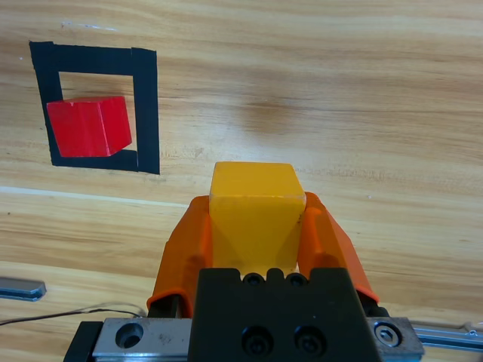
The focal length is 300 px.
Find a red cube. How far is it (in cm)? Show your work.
Location: (87, 125)
Edge pixels: (86, 98), (93, 157)
Size in pixels = sqrt((93 - 86)^2 + (157 - 98)^2) = 59 px
Physical size ≈ 4.2 cm
Distance from the camera = focal length * physical size / size in pixels = 300 * 4.2 / 59 = 21.4 cm
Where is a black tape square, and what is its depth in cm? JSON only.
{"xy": [147, 105], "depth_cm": 24.3}
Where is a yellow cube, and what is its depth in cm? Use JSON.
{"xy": [250, 215], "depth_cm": 12.5}
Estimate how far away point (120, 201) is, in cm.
28.1
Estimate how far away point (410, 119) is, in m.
0.232
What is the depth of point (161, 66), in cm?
23.1
